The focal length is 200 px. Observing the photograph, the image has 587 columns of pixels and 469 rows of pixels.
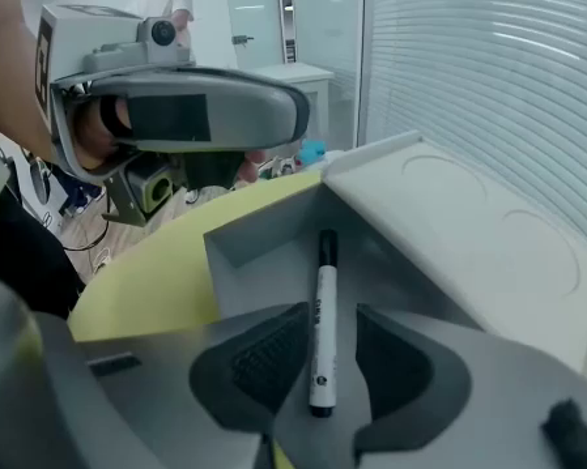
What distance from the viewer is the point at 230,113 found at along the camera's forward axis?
0.077m

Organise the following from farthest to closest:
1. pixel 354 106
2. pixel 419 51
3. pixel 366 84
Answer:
pixel 354 106 > pixel 366 84 > pixel 419 51

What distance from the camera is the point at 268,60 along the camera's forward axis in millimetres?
1835

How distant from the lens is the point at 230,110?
7.7cm

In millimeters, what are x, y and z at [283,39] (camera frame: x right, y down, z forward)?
(-238, -2330, 1750)

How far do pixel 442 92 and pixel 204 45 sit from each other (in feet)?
5.951

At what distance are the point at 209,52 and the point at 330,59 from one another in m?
1.154

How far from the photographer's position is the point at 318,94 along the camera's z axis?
86.6cm

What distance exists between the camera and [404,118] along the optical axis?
51.0 centimetres

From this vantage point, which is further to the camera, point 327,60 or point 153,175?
point 327,60

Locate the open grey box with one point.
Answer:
[252,234]

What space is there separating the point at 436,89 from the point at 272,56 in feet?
7.825

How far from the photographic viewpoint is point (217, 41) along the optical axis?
1.222m

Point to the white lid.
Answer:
[472,242]

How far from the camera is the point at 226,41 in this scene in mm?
1294

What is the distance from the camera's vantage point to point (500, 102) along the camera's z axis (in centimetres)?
20.2

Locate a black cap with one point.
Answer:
[328, 248]

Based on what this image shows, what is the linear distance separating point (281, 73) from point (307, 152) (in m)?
0.634

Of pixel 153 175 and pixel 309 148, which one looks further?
pixel 309 148

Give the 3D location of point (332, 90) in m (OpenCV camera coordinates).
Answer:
(0.202, -0.832, 0.948)
